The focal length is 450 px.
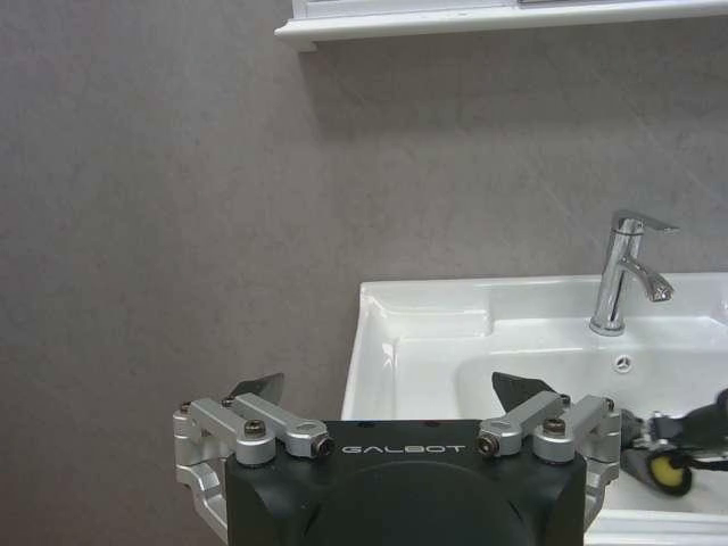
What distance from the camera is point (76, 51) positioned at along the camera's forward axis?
0.676m

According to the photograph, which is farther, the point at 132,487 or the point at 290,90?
the point at 132,487

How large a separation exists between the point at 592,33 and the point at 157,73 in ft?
2.104

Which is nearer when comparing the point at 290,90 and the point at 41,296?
the point at 290,90

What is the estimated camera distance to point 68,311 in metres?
0.836

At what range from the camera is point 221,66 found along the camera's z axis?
0.671 metres

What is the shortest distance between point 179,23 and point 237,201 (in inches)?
10.70

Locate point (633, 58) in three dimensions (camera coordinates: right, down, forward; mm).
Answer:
(381, -315, 632)

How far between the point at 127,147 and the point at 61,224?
0.196 metres

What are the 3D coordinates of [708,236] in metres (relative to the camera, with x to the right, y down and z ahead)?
(0.553, -0.069, 0.716)

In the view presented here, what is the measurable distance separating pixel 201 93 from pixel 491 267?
542 mm

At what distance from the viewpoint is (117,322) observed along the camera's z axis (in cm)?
83.9

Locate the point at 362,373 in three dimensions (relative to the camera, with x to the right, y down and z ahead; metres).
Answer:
(-0.005, 0.120, 0.564)

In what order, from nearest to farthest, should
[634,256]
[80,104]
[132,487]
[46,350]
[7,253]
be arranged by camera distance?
[634,256], [80,104], [7,253], [46,350], [132,487]

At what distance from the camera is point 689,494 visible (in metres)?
0.568

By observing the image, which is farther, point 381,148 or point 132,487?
point 132,487

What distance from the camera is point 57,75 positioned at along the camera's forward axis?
2.262 ft

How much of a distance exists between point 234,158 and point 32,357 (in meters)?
0.594

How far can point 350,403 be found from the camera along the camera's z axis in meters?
0.505

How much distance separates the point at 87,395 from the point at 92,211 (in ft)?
1.291

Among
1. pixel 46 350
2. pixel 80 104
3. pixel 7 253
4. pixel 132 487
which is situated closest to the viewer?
pixel 80 104

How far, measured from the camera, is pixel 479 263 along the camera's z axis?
75.4 cm

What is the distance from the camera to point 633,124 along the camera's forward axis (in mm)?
663
